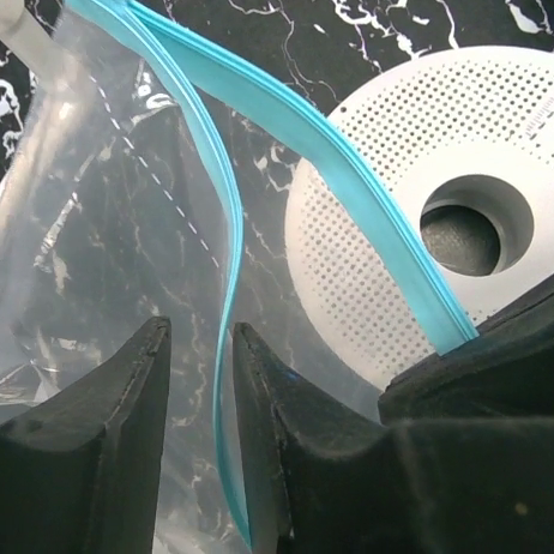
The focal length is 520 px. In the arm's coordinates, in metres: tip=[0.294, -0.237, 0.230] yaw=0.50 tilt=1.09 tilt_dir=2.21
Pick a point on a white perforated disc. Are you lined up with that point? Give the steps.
White perforated disc: pixel (500, 122)
Going straight down, the gripper lands at: (280, 355)
Gap right in the picture: about 0.127 m
Gap up in the picture: about 0.118 m
Picture right, in the arm's axes = (cos(yaw), sin(yaw)) = (cos(0.50), sin(0.50)) = (0.878, 0.479)
Picture up, in the arm's axes = (-sin(yaw), cos(yaw)) = (-0.479, 0.878)
Move = gap right * picture right + gap up * picture up = 0.127 * (0.878, 0.479) + 0.118 * (-0.479, 0.878) = (0.055, 0.164) m
Target = tip + move = (0.294, -0.237) + (0.055, 0.164) = (0.349, -0.073) m
Distance to move = sqrt(0.055^2 + 0.164^2) = 0.173 m
Lined up (within 0.02 m)? 0.173 >= 0.02, so no
